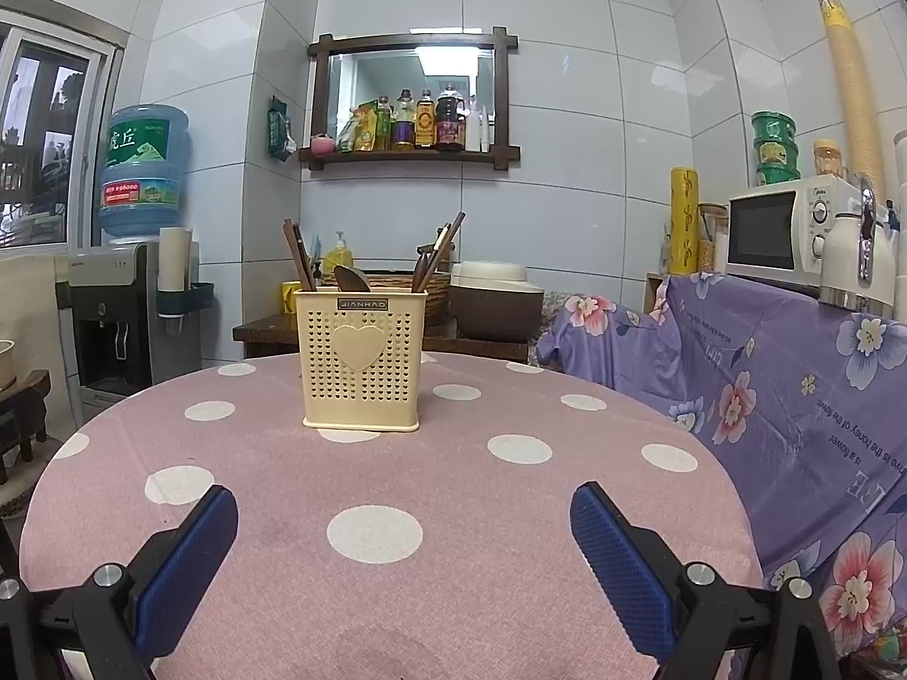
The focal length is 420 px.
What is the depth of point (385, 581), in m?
0.238
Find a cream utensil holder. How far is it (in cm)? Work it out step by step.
Position in the image: (360, 342)
Edges: (359, 429), (360, 292)
Apparent size = sqrt((360 - 359)**2 + (429 - 292)**2) = 137 px
True size ~ 15.3 cm
Distance from the camera = focal length * true size / apparent size = 420 * 15.3 / 137 = 46.9 cm
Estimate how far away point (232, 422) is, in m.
0.471
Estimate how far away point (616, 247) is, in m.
1.287
